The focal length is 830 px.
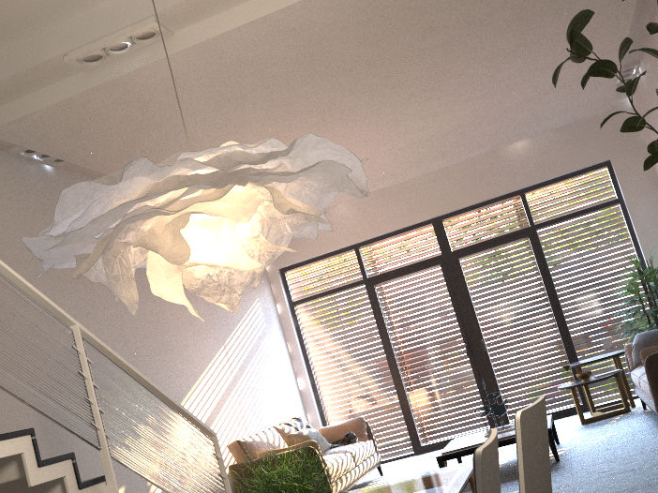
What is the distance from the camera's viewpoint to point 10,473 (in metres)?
4.10

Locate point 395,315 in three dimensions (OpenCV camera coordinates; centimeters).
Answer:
(88, 92, 1110)

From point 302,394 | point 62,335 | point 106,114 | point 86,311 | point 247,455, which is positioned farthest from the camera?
point 302,394

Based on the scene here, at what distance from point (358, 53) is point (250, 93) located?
2.81ft

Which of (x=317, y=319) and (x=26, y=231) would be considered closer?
(x=26, y=231)

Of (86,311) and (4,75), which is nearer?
(4,75)

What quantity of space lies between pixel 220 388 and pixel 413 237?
12.1ft

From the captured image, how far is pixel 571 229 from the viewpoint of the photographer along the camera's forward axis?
34.8 ft

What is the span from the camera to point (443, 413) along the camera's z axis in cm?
1081

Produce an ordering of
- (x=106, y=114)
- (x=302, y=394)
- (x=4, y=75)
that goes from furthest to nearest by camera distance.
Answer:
(x=302, y=394), (x=106, y=114), (x=4, y=75)

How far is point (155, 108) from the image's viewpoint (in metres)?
6.04

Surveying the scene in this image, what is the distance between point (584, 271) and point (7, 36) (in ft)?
25.1

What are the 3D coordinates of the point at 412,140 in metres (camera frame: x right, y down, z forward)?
(0.89, -1.13, 8.89)

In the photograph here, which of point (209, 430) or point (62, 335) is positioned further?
point (209, 430)

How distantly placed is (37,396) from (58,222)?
2064 millimetres

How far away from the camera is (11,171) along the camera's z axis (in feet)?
20.8

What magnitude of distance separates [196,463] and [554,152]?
6774 mm

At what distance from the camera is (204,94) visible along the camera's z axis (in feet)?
19.8

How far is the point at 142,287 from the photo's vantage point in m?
7.78

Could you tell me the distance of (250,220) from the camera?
2696 mm

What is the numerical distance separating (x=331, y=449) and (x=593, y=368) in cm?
359

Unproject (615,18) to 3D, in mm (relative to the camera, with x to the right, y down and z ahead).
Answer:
(2371, -1888, 6979)

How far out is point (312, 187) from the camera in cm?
273
